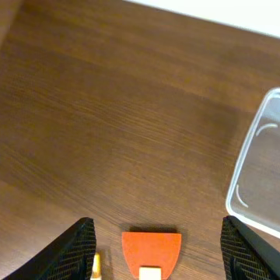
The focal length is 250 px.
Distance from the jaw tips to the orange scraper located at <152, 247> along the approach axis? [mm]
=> The along-axis distance from the fingertips to the orange scraper located at <152, 247> works out to 220 mm.
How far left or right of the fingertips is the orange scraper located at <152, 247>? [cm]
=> To be in line with the orange scraper located at <152, 247>, the fingertips should slide 1.3 cm left.
